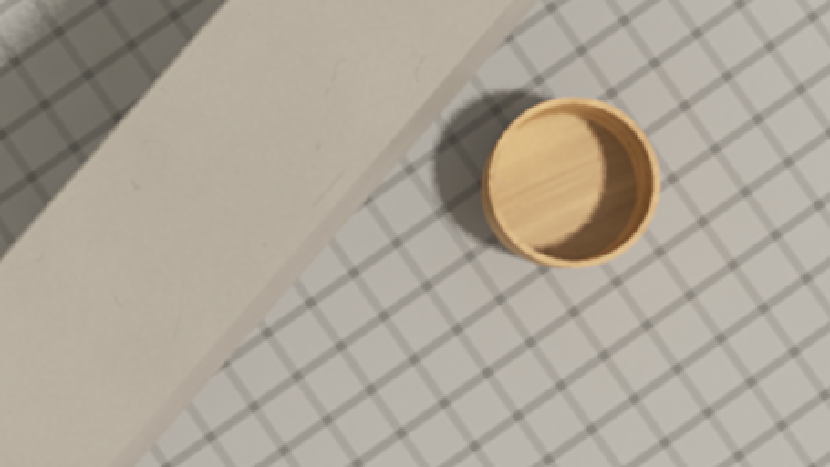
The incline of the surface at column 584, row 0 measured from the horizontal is 0°.
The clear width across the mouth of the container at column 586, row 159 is 1 in.
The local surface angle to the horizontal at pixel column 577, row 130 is 0°.
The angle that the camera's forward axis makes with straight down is 3°.
